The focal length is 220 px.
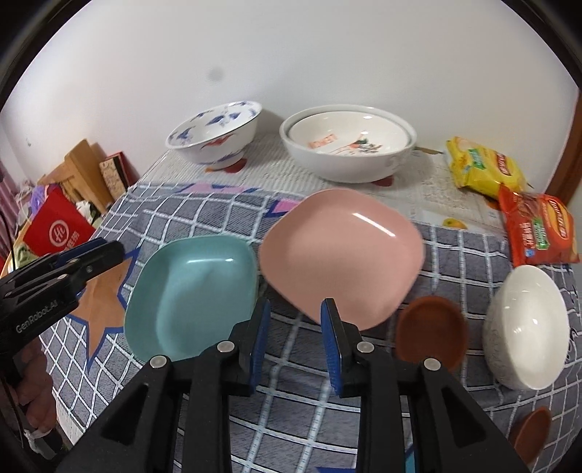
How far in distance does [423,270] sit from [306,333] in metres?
0.14

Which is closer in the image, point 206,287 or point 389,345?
point 389,345

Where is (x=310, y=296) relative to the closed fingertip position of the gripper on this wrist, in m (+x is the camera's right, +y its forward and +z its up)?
(0.012, 0.072, -0.008)

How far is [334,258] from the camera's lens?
22.5 centimetres

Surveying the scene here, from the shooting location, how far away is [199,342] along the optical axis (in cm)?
18.4

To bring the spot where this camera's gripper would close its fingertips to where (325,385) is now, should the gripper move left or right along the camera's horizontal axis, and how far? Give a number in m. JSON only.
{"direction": "right", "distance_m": 0.023}

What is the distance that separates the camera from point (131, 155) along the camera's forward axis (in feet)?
1.84

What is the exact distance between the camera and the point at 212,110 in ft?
1.25

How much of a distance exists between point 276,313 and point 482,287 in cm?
22.7

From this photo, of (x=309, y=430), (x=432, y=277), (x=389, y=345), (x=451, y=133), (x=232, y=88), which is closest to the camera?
(x=309, y=430)

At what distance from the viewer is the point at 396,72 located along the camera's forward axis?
10.33 inches

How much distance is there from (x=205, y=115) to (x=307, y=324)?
0.44 metres

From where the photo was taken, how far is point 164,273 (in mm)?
228

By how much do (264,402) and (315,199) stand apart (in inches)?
8.34

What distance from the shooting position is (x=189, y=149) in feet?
0.95

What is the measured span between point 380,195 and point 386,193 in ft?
0.05

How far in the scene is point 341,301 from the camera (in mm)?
197

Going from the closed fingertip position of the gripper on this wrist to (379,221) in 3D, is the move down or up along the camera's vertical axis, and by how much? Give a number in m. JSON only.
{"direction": "up", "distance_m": 0.065}

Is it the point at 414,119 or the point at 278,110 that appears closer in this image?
the point at 414,119

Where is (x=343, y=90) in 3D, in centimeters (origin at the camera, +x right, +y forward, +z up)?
(8.6, 32.1, 28.2)

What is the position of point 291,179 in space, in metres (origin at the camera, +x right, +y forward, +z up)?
(-0.006, 0.321, 0.101)

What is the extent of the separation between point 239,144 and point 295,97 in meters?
0.15

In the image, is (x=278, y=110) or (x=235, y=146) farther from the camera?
(x=278, y=110)

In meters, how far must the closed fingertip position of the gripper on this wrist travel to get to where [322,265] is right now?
0.10

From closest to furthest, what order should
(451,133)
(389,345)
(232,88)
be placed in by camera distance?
(389,345) < (451,133) < (232,88)

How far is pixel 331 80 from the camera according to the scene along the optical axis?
1.022 feet

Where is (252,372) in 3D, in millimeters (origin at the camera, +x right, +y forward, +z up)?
(-15, 69, -44)
